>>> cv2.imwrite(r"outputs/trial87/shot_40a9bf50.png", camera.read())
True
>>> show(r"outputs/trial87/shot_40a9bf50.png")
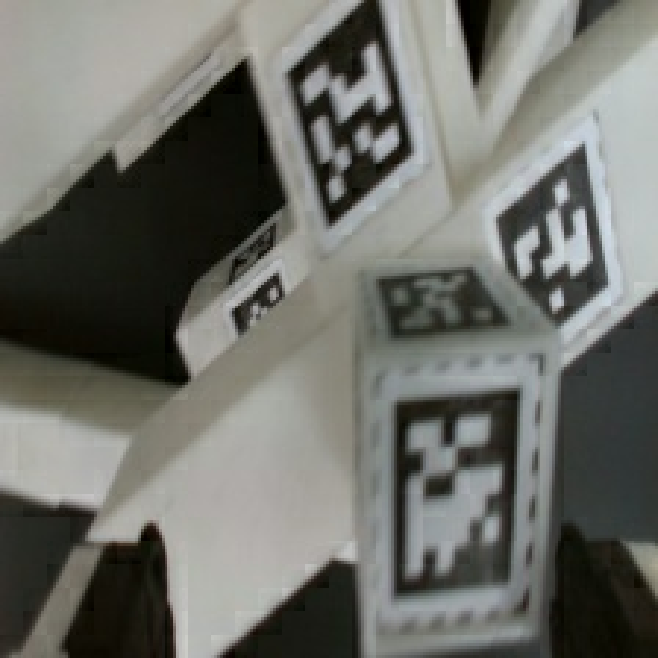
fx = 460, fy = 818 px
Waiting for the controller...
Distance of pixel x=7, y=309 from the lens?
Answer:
~200 millimeters
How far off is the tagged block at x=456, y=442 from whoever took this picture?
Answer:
~74 millimeters
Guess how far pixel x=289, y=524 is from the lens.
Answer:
~109 millimeters
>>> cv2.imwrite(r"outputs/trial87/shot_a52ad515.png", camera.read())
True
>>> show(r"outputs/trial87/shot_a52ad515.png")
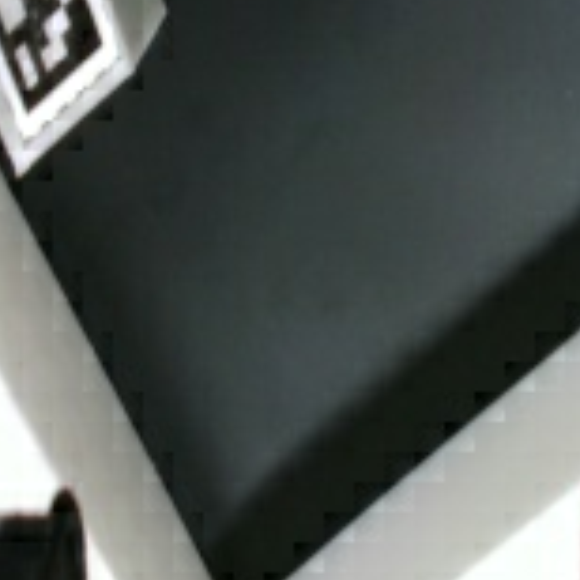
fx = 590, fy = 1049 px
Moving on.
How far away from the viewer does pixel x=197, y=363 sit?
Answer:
~176 millimeters
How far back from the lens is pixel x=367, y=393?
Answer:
~176 millimeters
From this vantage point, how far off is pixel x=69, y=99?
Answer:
~126 millimeters
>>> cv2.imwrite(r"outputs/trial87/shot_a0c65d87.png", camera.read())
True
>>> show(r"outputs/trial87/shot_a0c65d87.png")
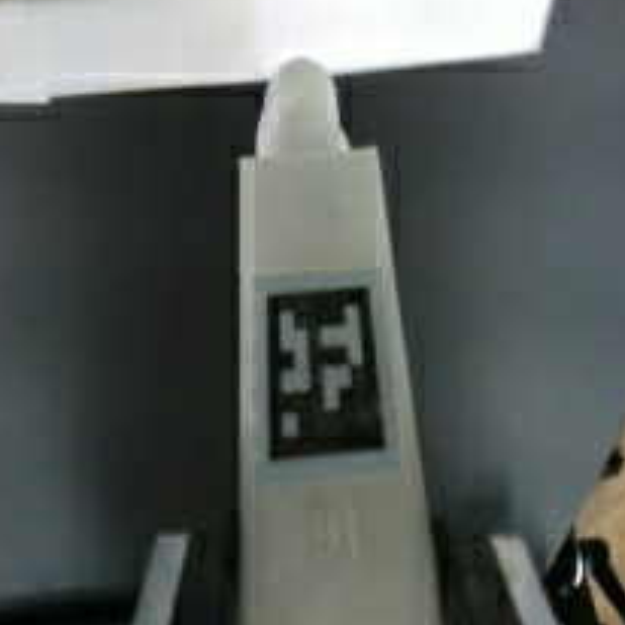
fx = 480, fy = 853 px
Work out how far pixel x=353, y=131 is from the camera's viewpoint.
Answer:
~220 millimeters
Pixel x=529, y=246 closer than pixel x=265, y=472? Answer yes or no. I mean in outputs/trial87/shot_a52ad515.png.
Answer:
Yes
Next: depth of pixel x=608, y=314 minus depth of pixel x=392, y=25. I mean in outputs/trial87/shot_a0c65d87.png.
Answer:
~131 millimeters
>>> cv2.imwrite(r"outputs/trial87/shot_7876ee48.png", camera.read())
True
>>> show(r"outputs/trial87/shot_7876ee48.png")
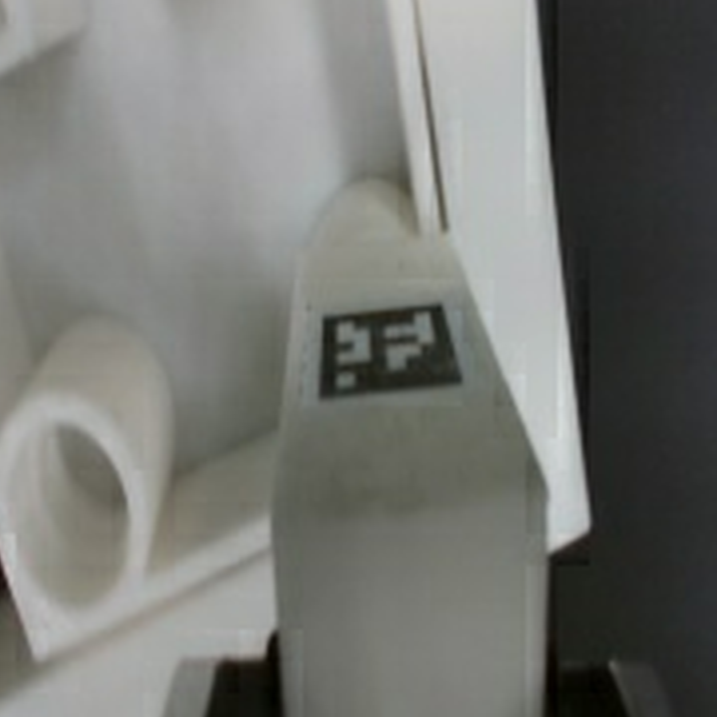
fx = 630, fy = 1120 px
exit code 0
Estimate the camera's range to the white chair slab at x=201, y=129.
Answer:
~144 millimeters
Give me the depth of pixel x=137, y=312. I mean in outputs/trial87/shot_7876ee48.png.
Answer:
~153 millimeters
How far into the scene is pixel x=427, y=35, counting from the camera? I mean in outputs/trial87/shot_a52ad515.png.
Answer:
~147 millimeters
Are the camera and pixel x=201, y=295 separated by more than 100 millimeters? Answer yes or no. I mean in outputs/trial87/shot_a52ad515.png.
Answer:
Yes
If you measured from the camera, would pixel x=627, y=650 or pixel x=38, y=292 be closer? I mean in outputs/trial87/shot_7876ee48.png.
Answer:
Pixel x=38, y=292
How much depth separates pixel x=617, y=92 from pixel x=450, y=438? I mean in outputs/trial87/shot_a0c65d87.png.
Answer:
~126 millimeters
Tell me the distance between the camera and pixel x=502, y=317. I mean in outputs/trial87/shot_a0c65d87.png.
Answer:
~291 millimeters
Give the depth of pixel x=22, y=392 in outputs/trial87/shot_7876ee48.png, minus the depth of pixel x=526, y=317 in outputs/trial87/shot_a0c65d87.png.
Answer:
-145 millimeters
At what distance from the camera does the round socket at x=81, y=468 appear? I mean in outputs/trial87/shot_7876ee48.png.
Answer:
~156 millimeters
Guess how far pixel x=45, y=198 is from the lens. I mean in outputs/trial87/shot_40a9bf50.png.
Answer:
~99 millimeters
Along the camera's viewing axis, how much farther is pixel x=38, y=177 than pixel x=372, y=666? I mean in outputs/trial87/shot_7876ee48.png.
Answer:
~76 millimeters
